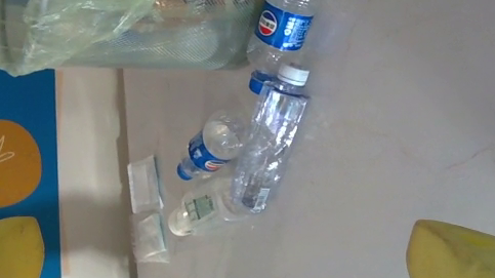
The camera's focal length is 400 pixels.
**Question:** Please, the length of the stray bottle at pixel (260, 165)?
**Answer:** It's about 7.0 inches long.

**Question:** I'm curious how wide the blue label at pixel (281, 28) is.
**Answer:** I'd estimate 2.2 inches.

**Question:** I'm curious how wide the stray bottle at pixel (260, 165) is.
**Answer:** It's about 1.9 inches across.

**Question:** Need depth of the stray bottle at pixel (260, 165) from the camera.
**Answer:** It's about 17.8 inches away.

